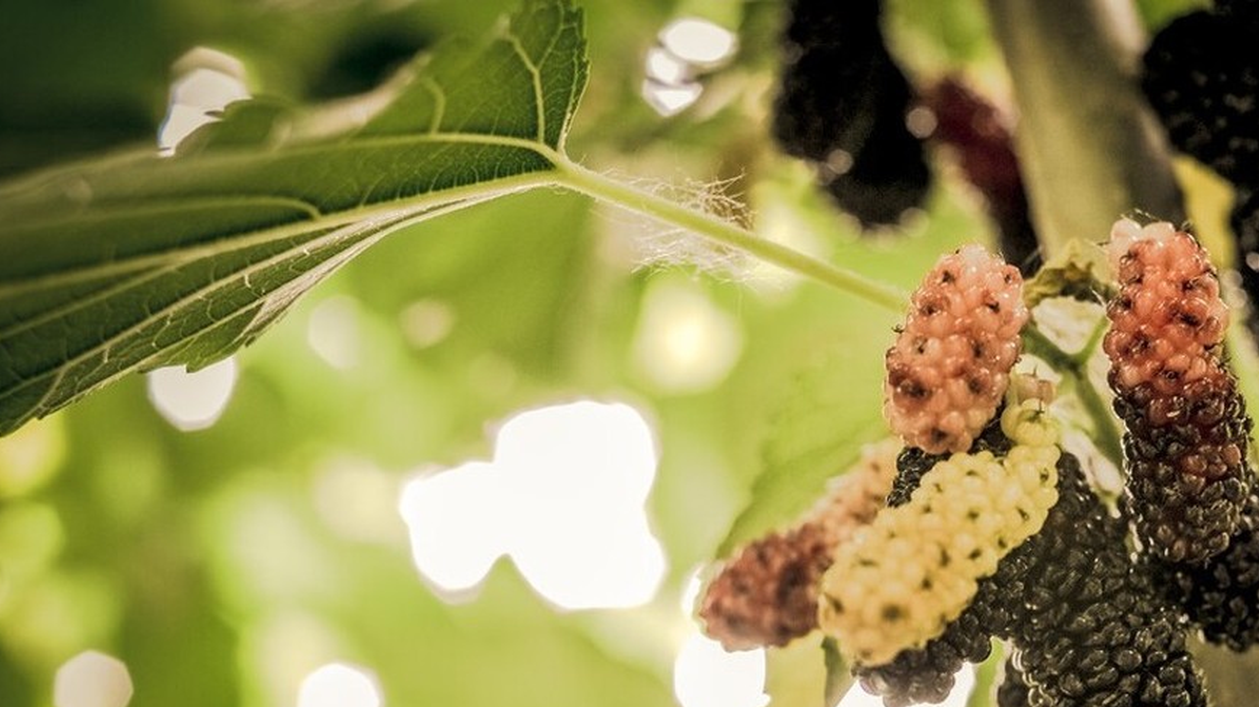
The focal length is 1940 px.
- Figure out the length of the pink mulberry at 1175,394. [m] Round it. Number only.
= 0.02
